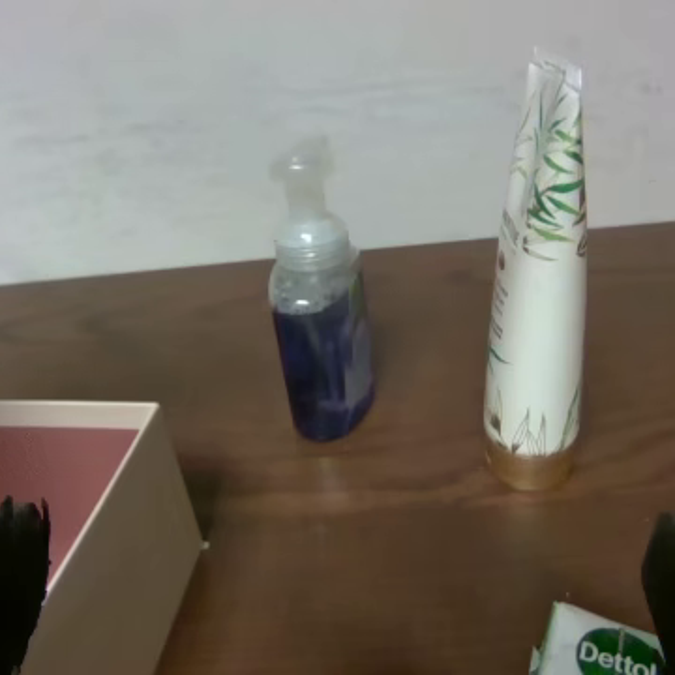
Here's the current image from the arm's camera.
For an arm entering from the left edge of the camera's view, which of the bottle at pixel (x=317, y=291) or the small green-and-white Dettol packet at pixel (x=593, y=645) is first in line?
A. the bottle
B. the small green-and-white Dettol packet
A

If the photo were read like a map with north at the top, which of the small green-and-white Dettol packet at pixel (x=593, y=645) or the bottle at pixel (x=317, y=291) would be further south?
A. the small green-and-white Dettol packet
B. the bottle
A

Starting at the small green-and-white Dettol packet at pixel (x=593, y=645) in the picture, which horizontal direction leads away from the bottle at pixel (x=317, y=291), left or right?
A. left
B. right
B

